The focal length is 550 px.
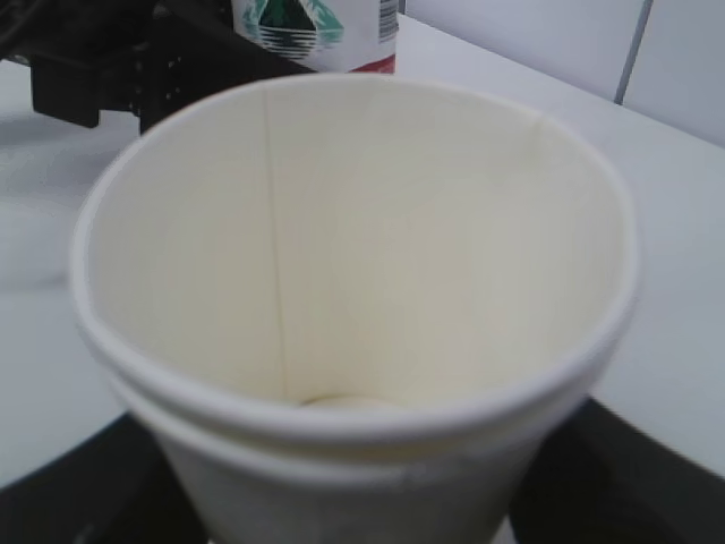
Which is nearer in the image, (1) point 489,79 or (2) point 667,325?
(2) point 667,325

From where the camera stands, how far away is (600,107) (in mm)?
438

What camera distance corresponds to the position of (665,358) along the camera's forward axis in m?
0.215

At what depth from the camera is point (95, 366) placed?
207 millimetres

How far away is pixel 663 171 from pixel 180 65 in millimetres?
291

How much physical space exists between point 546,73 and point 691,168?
191mm

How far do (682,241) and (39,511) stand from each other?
0.296 m

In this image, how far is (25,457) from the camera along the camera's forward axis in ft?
0.575

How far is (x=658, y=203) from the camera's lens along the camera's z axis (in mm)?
315

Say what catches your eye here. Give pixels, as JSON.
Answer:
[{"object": "cup", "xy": [363, 227]}]

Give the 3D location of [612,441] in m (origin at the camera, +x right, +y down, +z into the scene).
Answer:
(0.034, 0.026, 0.076)

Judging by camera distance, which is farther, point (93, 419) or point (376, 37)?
point (376, 37)

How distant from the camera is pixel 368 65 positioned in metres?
0.213

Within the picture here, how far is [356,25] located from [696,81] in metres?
0.296

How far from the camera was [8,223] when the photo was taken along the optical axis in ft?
0.944

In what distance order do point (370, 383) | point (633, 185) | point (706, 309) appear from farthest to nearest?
point (633, 185) → point (706, 309) → point (370, 383)

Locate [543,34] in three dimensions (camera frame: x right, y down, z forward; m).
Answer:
(0.158, -0.192, 0.496)

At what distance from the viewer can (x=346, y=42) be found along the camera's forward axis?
20.5 cm
